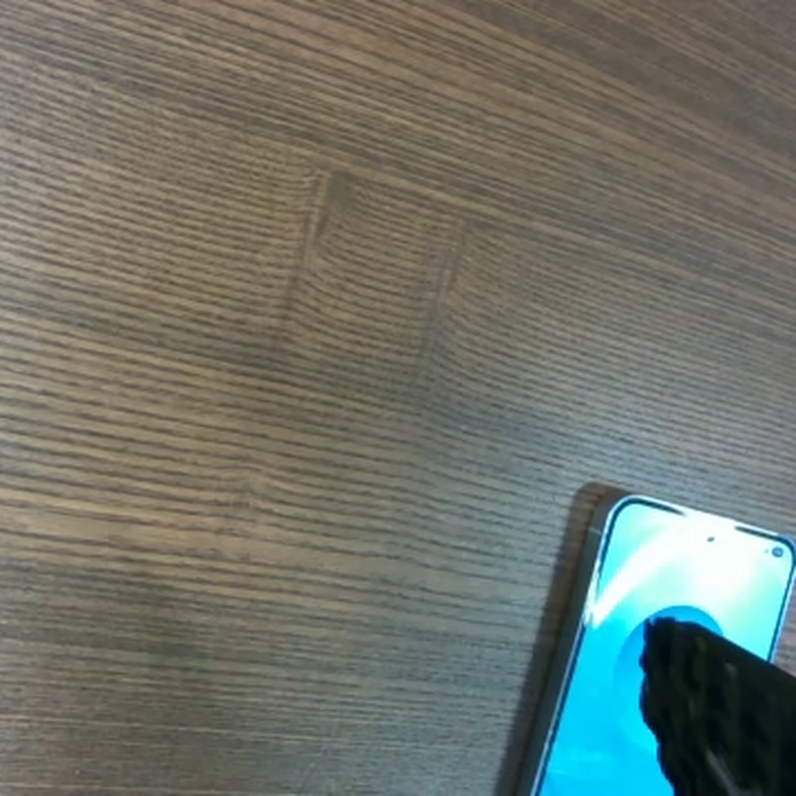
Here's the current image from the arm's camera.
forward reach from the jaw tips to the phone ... 8.8 cm
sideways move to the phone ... 10.0 cm right
